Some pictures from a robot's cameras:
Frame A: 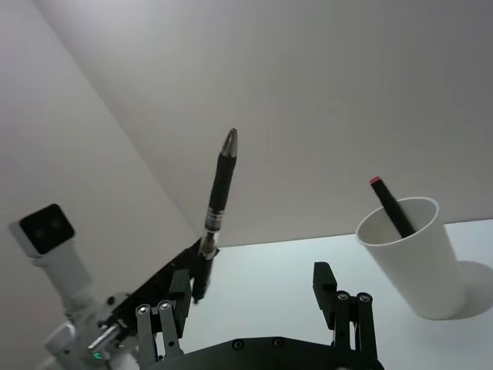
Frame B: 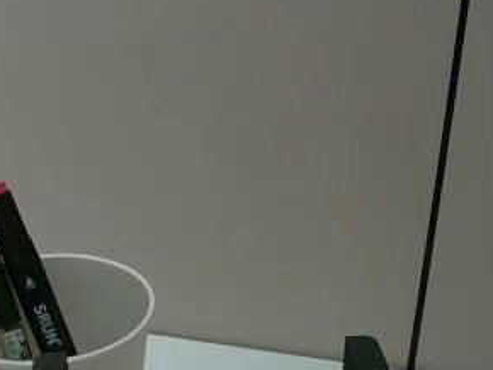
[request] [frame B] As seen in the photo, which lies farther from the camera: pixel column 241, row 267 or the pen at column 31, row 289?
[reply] Pixel column 241, row 267.
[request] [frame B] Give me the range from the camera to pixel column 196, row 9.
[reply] 388 mm.
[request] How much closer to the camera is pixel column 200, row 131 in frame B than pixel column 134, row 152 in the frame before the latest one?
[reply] 504 mm.
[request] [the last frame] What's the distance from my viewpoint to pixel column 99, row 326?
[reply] 330 mm.
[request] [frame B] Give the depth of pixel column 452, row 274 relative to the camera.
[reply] 428 mm.
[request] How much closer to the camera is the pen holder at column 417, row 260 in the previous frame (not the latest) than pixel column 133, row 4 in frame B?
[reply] 93 mm.
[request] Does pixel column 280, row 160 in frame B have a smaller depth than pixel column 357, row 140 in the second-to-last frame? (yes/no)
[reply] Yes.
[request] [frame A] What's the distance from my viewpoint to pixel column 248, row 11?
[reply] 479 mm.
